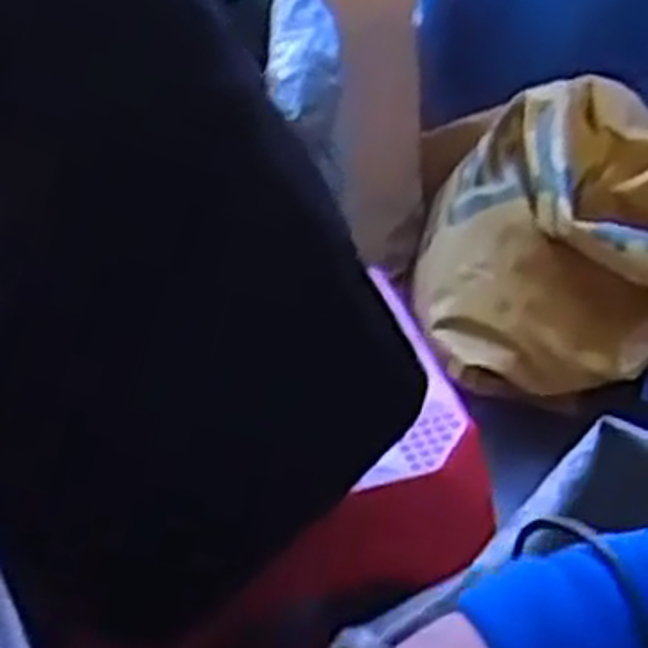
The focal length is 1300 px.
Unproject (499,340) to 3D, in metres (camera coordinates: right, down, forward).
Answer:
(0.219, 0.020, 1.602)

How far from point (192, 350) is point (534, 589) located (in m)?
0.35

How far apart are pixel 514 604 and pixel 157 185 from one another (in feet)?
1.10

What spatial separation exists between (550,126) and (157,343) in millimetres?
976

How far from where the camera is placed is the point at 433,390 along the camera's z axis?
94.2cm

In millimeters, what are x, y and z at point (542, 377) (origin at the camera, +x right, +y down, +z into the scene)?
(274, 67, 1603)

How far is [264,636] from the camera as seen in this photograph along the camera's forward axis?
96.0 centimetres

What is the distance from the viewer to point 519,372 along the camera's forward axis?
1603 millimetres

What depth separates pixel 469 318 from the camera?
160.5 centimetres

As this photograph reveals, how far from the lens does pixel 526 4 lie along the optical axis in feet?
5.91

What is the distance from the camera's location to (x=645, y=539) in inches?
15.39

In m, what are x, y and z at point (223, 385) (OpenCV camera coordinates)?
(-0.054, 0.033, 0.714)

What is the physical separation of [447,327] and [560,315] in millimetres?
141

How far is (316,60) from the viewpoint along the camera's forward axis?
3.746 feet

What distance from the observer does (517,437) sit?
1.58m

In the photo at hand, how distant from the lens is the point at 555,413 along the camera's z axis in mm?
1599
